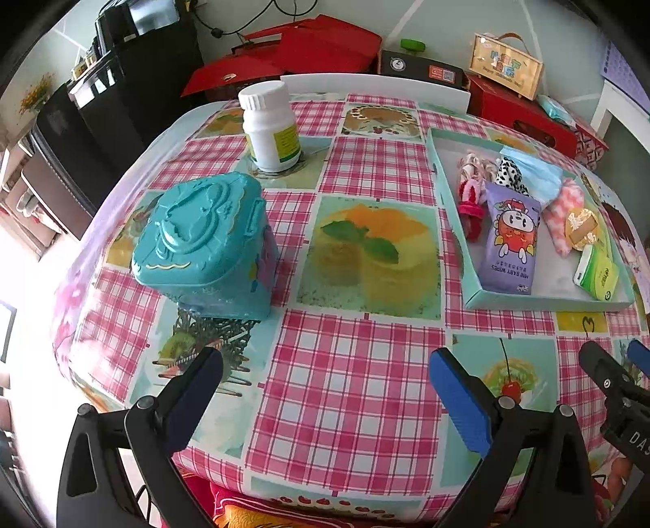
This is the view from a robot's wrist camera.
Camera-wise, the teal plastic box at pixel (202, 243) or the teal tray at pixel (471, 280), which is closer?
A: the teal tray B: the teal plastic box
B
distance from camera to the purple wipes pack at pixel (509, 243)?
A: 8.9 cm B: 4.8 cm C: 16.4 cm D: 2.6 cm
C
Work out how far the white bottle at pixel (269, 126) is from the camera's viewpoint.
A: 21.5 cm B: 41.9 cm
A
